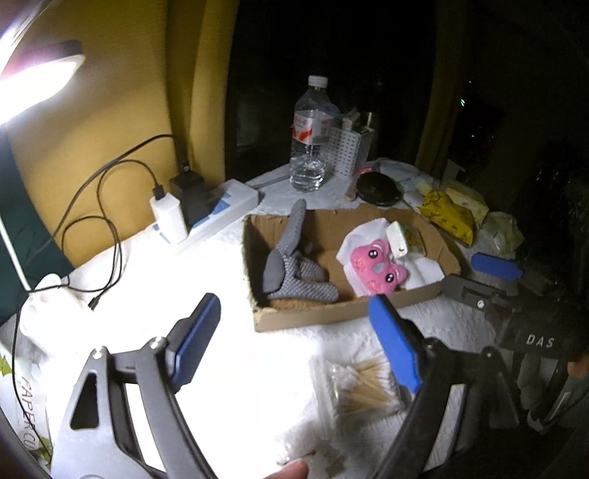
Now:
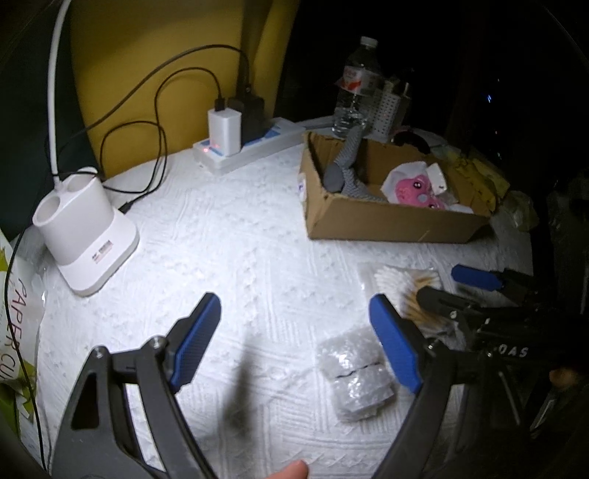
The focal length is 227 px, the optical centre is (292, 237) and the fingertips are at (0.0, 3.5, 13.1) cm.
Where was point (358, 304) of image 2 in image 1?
[305, 395]
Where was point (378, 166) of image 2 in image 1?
[332, 232]
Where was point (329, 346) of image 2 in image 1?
[280, 439]
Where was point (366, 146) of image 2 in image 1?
[314, 217]
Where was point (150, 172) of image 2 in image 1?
[110, 264]
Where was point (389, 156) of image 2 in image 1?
[343, 220]
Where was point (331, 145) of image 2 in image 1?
[275, 223]
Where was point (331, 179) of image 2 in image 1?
[270, 273]
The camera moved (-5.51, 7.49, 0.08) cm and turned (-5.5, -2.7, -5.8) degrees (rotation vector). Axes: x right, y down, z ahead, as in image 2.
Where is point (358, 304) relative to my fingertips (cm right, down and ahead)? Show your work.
Match in image 1: (305, 395)
Lens distortion: too large to triangulate
Depth by eye ≈ 19.5 cm
Right of the camera ≈ 6.0 cm
Down from the camera ≈ 6.2 cm
Offset = (right, down, depth) - fingertips = (6.0, 6.2, 19.5) - (0.0, 3.5, 13.1) = (6.0, 2.7, 6.4) cm
Would closing now pinch that exact spot? no
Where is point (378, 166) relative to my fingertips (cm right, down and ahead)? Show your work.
Match in image 1: (332, 232)
Lens distortion: too large to triangulate
Depth by eye ≈ 30.2 cm
Right of the camera ≈ 12.6 cm
Down from the camera ≈ -10.4 cm
Offset = (right, down, depth) - fingertips = (12.6, -10.4, 30.2) - (0.0, 3.5, 13.1) = (12.6, -13.9, 17.1) cm
Would closing now pinch that exact spot? no
